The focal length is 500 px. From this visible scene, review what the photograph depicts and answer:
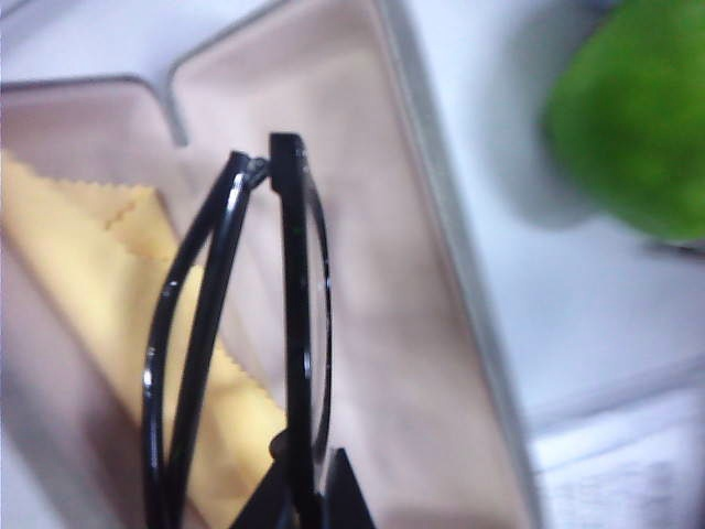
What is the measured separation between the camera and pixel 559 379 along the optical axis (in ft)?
0.682

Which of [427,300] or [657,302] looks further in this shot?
[657,302]

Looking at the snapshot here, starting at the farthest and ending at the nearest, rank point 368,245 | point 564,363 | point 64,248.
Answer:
point 564,363
point 368,245
point 64,248

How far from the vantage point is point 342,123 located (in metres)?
0.156

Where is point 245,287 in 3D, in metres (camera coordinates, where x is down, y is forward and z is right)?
(0.007, 0.153, -0.035)

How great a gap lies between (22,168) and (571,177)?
15.8 centimetres

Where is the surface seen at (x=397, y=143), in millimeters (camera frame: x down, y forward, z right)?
(-39, 163, 12)

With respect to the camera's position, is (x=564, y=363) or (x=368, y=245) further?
(x=564, y=363)

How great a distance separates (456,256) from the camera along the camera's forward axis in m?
0.179

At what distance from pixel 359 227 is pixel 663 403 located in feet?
0.567

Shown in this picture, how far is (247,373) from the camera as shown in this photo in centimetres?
15.5

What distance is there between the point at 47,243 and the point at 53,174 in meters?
0.018

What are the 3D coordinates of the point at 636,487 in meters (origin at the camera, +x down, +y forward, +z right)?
(0.102, 0.227, 0.126)

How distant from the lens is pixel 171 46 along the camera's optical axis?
13.5cm

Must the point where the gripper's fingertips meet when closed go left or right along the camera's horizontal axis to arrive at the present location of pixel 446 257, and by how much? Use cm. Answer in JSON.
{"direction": "right", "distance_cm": 4.0}

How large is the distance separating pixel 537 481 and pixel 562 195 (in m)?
0.115

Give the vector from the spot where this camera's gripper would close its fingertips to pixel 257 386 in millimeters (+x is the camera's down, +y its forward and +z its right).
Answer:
(0, 55, -22)

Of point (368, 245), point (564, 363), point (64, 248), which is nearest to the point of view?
point (64, 248)

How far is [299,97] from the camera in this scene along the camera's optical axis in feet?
0.491

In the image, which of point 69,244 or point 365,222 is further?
point 365,222

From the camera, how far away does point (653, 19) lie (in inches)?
5.19

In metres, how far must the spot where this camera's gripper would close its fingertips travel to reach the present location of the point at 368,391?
0.080

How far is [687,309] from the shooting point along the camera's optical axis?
0.767 feet

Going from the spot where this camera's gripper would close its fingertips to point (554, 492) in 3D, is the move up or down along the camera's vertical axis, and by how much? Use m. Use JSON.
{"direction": "down", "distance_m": 0.058}

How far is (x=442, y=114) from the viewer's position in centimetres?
16.9

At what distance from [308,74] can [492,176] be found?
0.246 ft

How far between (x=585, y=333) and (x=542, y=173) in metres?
0.071
